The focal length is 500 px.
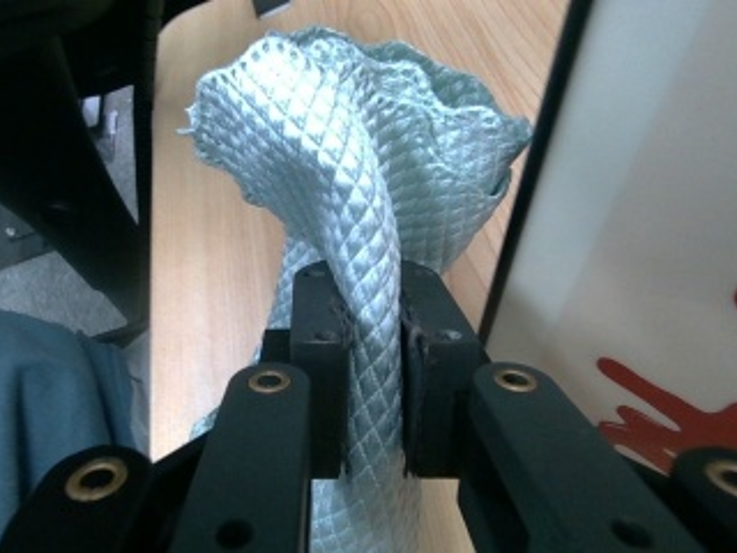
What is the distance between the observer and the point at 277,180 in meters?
0.09

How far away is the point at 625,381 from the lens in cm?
9.9

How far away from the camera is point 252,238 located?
0.21 metres

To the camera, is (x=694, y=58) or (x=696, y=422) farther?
(x=696, y=422)

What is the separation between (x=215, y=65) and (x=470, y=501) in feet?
0.89

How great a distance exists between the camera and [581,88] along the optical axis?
7.3 cm

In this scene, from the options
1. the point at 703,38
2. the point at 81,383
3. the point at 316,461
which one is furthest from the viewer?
the point at 81,383

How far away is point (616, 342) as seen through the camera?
0.312 ft

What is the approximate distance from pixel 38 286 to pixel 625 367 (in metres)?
1.27

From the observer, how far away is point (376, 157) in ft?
0.28

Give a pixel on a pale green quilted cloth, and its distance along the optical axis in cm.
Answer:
[353,139], 8.1 cm

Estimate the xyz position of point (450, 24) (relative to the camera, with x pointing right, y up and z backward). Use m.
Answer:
(0.040, 0.126, -0.253)

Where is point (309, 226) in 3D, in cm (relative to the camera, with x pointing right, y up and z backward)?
(-1.1, 0.9, -9.2)

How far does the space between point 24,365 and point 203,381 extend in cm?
9.5

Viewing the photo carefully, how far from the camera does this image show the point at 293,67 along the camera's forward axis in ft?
0.26

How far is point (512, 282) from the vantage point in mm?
105

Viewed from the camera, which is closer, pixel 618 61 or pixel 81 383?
pixel 618 61

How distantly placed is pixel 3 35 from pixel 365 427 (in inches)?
8.30
